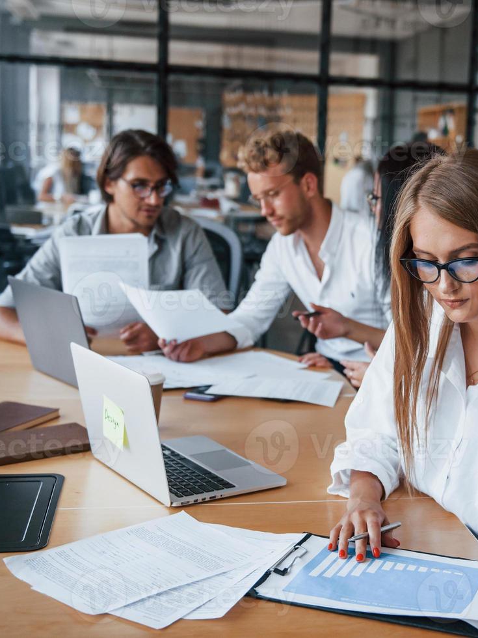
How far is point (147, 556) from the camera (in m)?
1.08
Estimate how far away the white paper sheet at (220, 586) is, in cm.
98.9
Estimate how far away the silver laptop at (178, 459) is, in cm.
135.9
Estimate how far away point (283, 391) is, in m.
1.96
